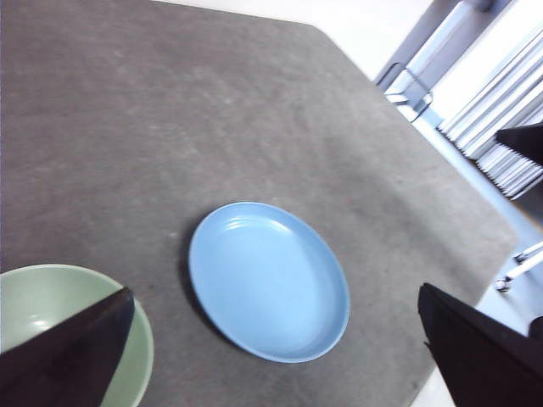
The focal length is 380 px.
**Question:** What is the distance between the camera and the spot at (287, 114) (m)? Use a full sentence.
**Answer:** Relative to the camera, the spot at (287, 114) sits at a depth of 0.734 m.

**Question:** Point to a bowl.
**Answer:** (64, 293)

**Question:** Where in the image do you see the plate, and how far from the camera (in m)?
**Answer:** (269, 281), 0.452 m

